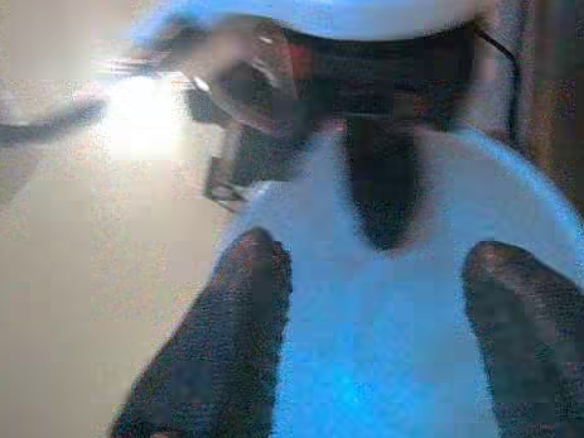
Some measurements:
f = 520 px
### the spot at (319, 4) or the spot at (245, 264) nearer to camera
the spot at (245, 264)

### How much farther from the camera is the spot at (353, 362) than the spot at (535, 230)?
approximately 7.8 cm

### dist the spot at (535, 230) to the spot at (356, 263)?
approximately 9.3 cm

